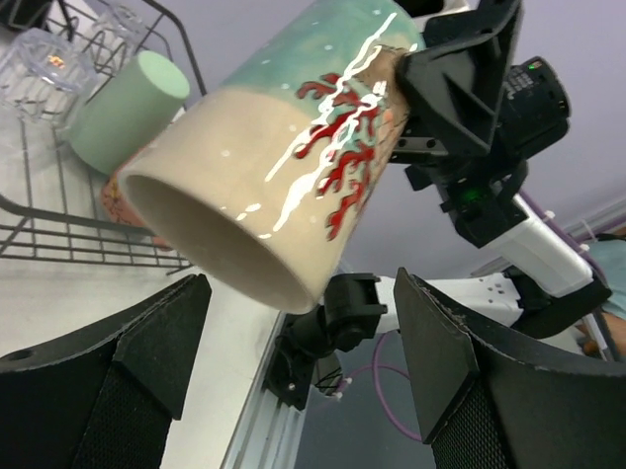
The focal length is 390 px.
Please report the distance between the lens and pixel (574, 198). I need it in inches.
Roughly 27.7 in from the viewpoint.
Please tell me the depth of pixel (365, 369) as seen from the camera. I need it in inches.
Its depth is about 26.9 in.
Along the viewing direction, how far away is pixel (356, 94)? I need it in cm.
That's 15.3 cm.
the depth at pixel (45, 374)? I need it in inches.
Roughly 2.8 in from the viewpoint.
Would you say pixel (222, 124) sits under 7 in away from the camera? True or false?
True
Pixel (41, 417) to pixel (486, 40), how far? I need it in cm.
24.2 cm
